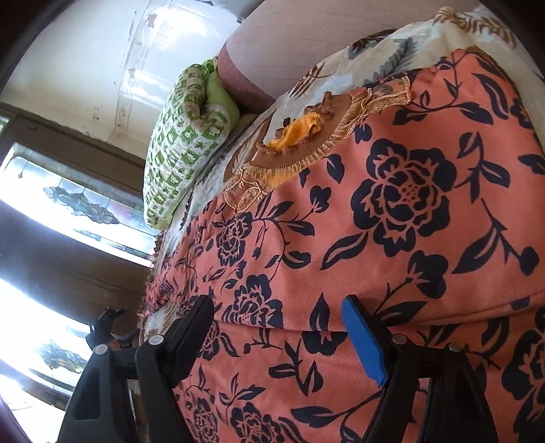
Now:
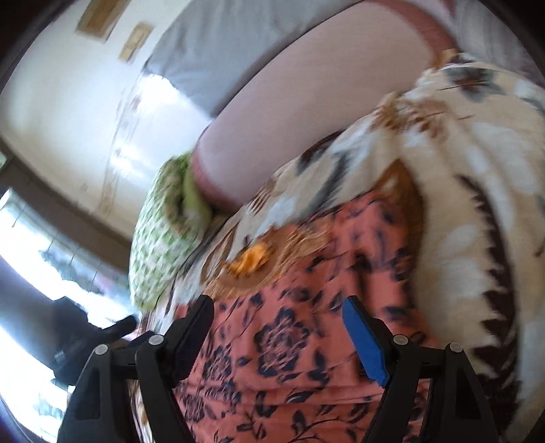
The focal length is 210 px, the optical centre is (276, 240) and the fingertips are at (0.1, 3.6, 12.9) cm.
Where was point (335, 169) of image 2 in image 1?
[400, 49]
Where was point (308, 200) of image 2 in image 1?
[370, 72]
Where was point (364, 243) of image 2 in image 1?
[468, 91]
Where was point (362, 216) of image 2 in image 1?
[457, 68]
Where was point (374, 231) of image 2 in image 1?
[480, 78]
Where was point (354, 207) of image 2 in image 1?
[443, 61]
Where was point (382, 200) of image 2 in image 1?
[479, 56]
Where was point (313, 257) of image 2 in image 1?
[395, 110]
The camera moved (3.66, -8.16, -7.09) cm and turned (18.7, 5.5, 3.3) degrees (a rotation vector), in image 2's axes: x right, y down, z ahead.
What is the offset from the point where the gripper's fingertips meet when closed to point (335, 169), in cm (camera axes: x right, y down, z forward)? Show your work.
In image 1: (400, 49)
Lens distortion: too large to triangulate
Depth by eye ≈ 29.5 cm
Right of the camera ≈ 8.9 cm
Down from the camera ≈ -10.7 cm
Offset = (right, down, depth) - fingertips = (8.9, -10.7, 29.5) - (0.1, 3.6, 12.9) = (8.8, -14.3, 16.6) cm
Between the fingers? no
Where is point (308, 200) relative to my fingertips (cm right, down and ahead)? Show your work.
In image 1: (370, 72)
Lens distortion: too large to triangulate
Depth by eye ≈ 31.2 cm
Right of the camera = (x - centre x) · depth / focal length = (308 - 276) · 31.2 / 210 = 4.8 cm
Down from the camera = (y - centre y) · depth / focal length = (200 - 240) · 31.2 / 210 = -5.9 cm
Offset = (right, down, depth) - fingertips = (4.8, -5.9, 31.2) - (0.1, 3.6, 12.9) = (4.7, -9.5, 18.3) cm
Between the fingers? no
